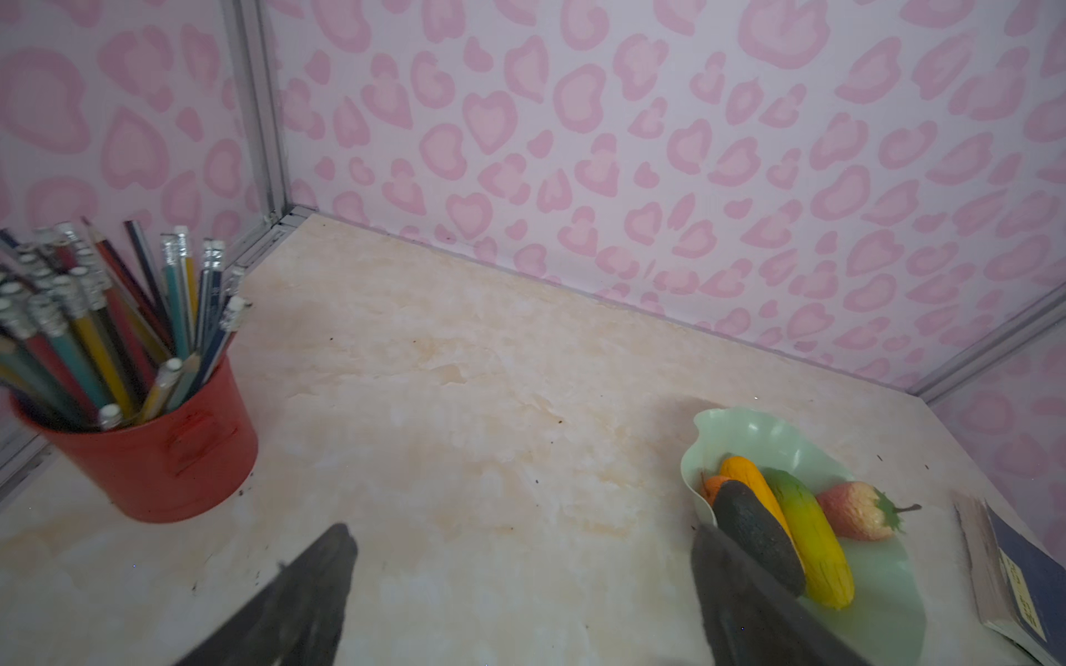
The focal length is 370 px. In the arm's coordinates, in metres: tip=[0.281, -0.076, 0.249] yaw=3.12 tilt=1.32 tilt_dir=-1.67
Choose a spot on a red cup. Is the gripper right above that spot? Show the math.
Red cup: at (172, 465)
Where the gripper would land: below the image
Gap right in the image: about -0.173 m
Gap up in the image: about 0.087 m
Image right, in the arm's axes = (cos(yaw), sin(yaw)) = (cos(3.12), sin(3.12)) = (-1.000, 0.022)
Image up, in the arm's axes = (-sin(yaw), cos(yaw)) = (-0.022, -1.000)
Move = gap right * image right + gap up * image up = -0.173 * (-1.000, 0.022) + 0.087 * (-0.022, -1.000) = (0.171, -0.091) m
New position = tip + move = (0.281, -0.076) + (0.171, -0.091) = (0.452, -0.167) m
Length of the move = sqrt(0.171^2 + (-0.091)^2) = 0.194 m
Lined up (within 0.02 m)? 0.194 >= 0.02, so no
